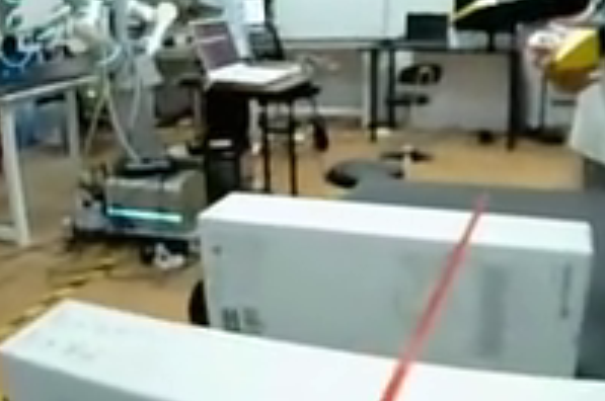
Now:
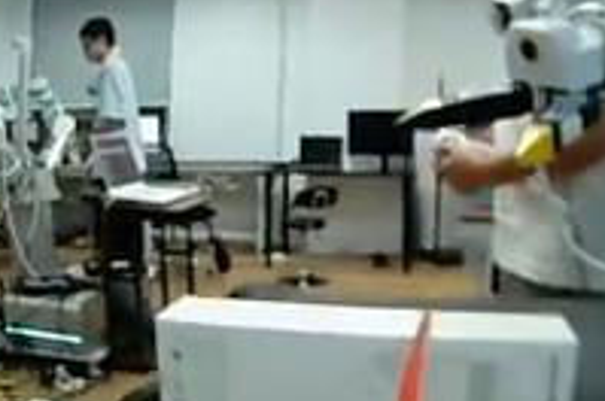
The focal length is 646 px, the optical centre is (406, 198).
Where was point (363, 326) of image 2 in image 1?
[390, 227]
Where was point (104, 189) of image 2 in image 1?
[204, 73]
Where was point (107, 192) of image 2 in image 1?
[207, 75]
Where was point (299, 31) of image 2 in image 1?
out of view
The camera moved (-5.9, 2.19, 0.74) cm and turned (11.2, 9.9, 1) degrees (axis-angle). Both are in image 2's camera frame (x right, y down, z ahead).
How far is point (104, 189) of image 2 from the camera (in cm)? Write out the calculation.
Match in image 1: (204, 73)
Lens distortion: too large to triangulate
Depth by eye ~ 241.1 cm
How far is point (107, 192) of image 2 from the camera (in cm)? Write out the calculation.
Match in image 1: (207, 75)
Lens distortion: too large to triangulate
Depth by eye ~ 234.8 cm
